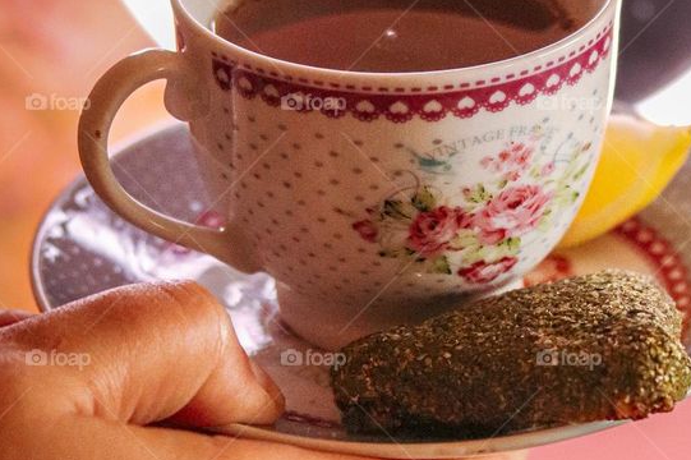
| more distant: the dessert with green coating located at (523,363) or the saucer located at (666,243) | the saucer |
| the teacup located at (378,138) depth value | 15 inches |
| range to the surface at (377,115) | 15 inches |
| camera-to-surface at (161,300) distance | 15 inches |
